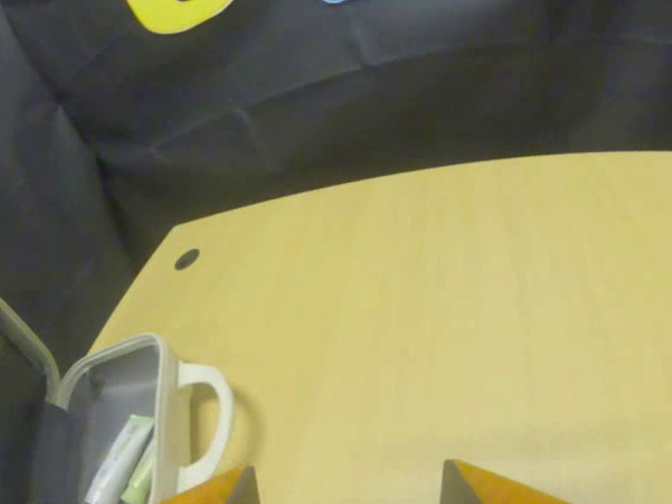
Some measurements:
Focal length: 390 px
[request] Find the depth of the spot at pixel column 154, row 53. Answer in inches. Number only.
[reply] 28.1
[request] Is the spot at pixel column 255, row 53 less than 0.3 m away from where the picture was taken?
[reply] No.
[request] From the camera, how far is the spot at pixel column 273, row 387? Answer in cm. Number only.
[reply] 36.6
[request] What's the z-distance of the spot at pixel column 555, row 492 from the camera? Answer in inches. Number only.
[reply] 7.3
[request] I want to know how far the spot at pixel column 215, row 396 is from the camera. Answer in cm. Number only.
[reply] 38.2
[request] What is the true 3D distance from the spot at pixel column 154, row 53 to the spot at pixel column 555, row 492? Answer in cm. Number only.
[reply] 109.0
